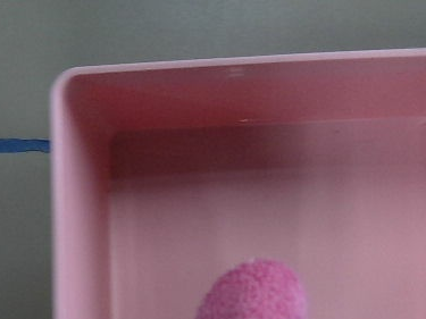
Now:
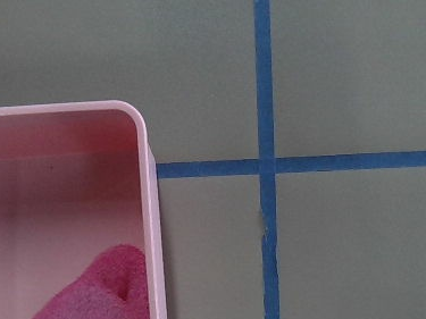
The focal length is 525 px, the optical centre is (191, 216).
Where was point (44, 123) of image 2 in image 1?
[422, 73]
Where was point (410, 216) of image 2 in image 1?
out of view
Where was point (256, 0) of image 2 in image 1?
out of view
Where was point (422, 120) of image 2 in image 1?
out of view
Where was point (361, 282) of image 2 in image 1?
out of view
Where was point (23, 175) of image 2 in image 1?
[309, 139]
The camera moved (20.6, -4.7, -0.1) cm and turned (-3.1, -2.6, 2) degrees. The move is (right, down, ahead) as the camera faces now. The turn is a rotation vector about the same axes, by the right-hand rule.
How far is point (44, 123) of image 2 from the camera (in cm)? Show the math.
In image 1: (422, 73)
Lens distortion: small
With the camera's turn undone = (422, 73) rotated by (3.1, 2.6, -2) degrees = (449, 30)
Shift in x = 449 - 44 = 405 px
Pixels from centre = 449 - 191 = 258 px
Depth = (focal length × move right - pixels from centre × move ahead) / shift = (525 × 20.6 - 258 × (-0.1)) / 405 = (10815 - (-25.8)) / 405 = 10840.8 / 405 = 26.8 cm
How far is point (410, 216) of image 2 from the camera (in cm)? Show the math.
In image 1: out of view, so can't triangulate
Depth ≈ 34.0 cm
